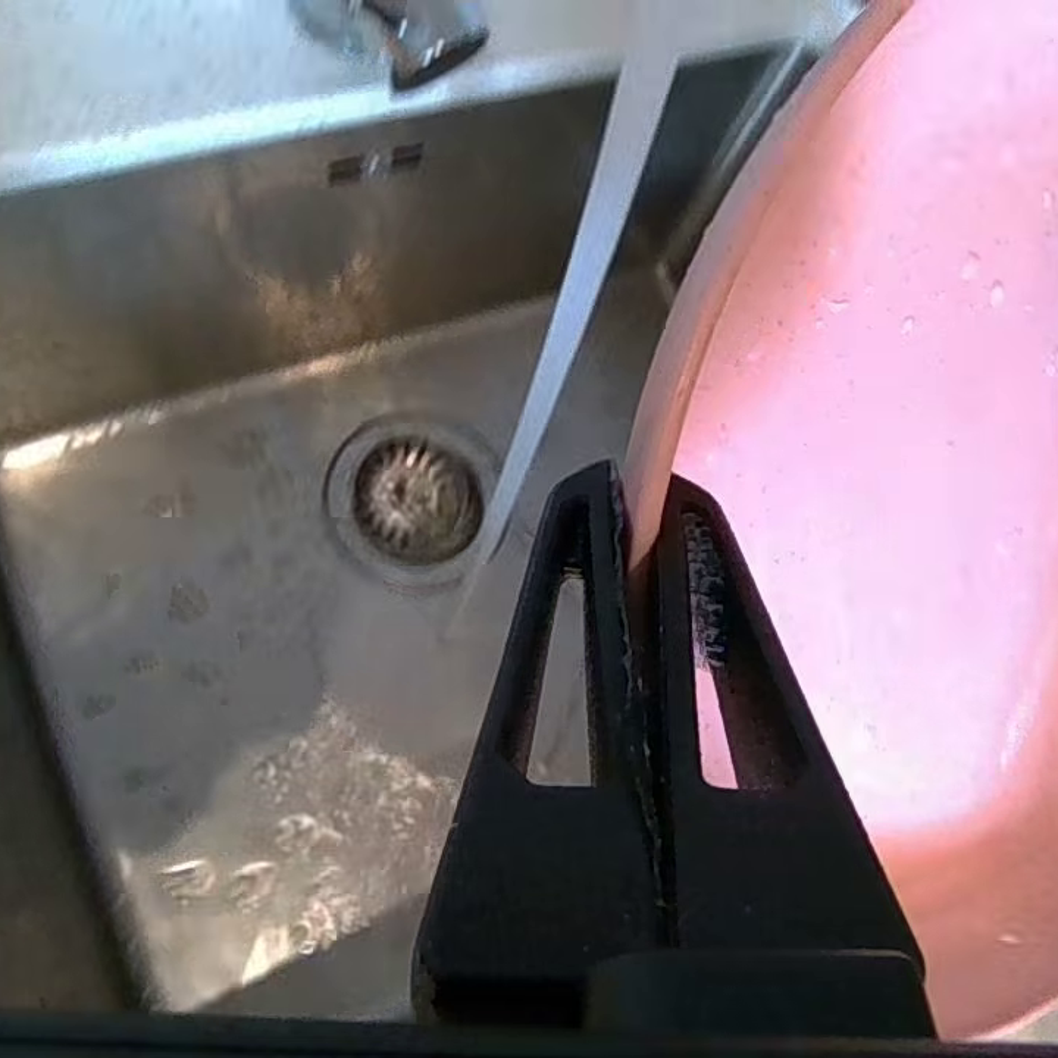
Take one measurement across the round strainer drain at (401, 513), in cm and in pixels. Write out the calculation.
True size: about 11.1 cm
Endpoints: (387, 579), (422, 419)
Apparent size = sqrt((422 - 387)^2 + (579 - 419)^2) = 164 px
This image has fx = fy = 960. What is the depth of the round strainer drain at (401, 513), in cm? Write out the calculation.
Distance from the camera = focal length * true size / apparent size = 960 * 11.1 / 164 = 65.0 cm
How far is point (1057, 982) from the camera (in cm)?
18.1
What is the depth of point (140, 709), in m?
0.533
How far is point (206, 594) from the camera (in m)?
0.565
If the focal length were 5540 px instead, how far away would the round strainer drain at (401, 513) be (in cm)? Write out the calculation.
Distance from the camera = focal length * true size / apparent size = 5540 * 11.1 / 164 = 375.0 cm
